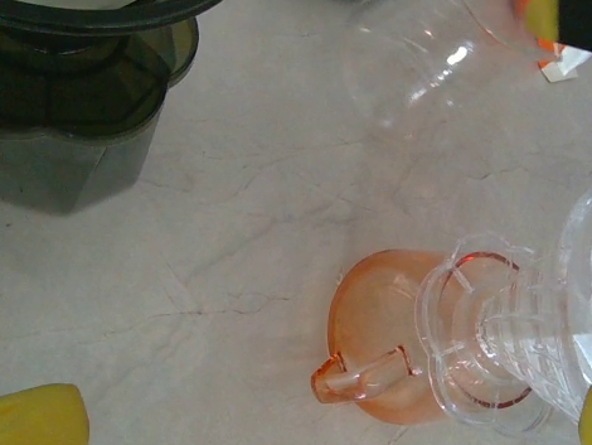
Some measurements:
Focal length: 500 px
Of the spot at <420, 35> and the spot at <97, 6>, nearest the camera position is the spot at <97, 6>.
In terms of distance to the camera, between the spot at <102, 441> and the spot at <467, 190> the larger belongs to the spot at <467, 190>.
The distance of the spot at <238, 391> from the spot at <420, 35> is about 11.8 inches.
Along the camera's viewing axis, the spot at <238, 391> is 10.4 inches out.
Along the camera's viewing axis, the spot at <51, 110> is 6.5 inches out.
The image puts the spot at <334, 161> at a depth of 12.8 inches.
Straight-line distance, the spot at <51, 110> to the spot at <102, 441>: 6.1 inches.
